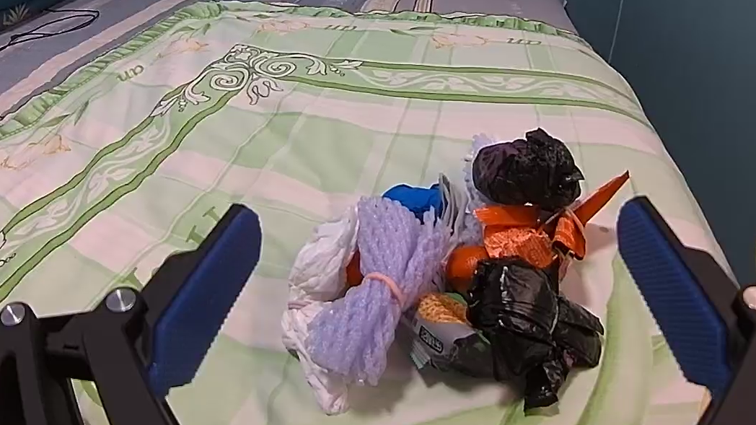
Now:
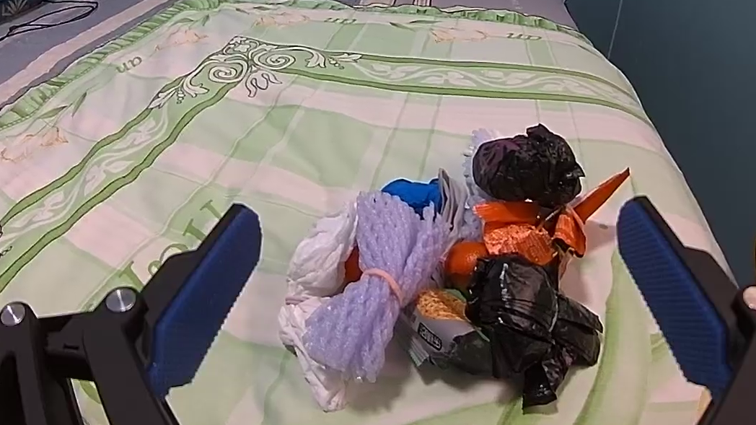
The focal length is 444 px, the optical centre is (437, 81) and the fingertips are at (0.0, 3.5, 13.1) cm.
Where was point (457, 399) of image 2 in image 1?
[459, 401]
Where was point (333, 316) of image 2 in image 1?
[335, 320]
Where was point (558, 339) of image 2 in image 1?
[559, 341]
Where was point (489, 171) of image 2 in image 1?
[489, 175]
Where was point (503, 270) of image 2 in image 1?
[503, 273]
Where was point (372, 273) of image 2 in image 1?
[373, 277]
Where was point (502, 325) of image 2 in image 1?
[502, 327]
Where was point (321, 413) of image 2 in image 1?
[324, 416]
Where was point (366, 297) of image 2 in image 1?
[367, 301]
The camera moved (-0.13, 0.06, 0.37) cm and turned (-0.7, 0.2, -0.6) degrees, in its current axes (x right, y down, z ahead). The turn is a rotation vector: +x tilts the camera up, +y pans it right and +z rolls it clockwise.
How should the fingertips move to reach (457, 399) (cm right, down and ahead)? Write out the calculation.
In image 1: (459, 401)
Lens distortion: too large to triangulate
Estimated depth: about 22.4 cm
Right of the camera: about 1.3 cm
Down from the camera: about 19.7 cm
From the fingertips = (right, down, depth) - fingertips = (1.3, 19.7, 22.4) - (0.0, 3.5, 13.1) = (1.3, 16.2, 9.3) cm
Between the fingers? no
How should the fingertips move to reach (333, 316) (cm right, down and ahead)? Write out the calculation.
In image 1: (335, 320)
Lens distortion: too large to triangulate
Estimated depth: about 21.7 cm
Right of the camera: about -5.8 cm
Down from the camera: about 13.0 cm
From the fingertips = (right, down, depth) - fingertips = (-5.8, 13.0, 21.7) - (0.0, 3.5, 13.1) = (-5.8, 9.5, 8.6) cm
Between the fingers? no
